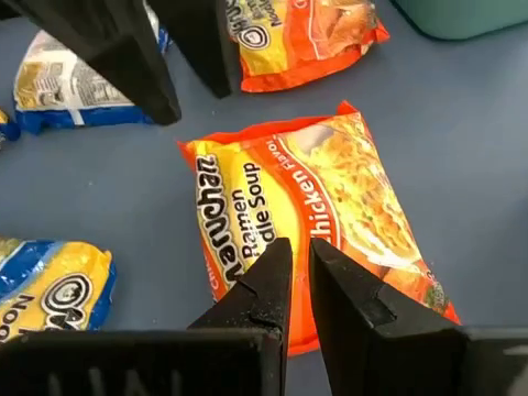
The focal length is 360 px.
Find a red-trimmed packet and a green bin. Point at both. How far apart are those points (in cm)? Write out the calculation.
Red-trimmed packet: pixel (301, 37), depth ≈ 25.4 cm
Green bin: pixel (451, 20), depth ≈ 25.9 cm
Offset in the image plane ≈ 11.1 cm
Depth offset = 25.9 − 25.4 = 0.5 cm
Total distance = √(offset in the image plane² + depth offset²) = √(11.1² + 0.5²) = 11.1 cm
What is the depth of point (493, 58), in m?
0.269
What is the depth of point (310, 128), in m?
0.206
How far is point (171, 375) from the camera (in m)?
0.035
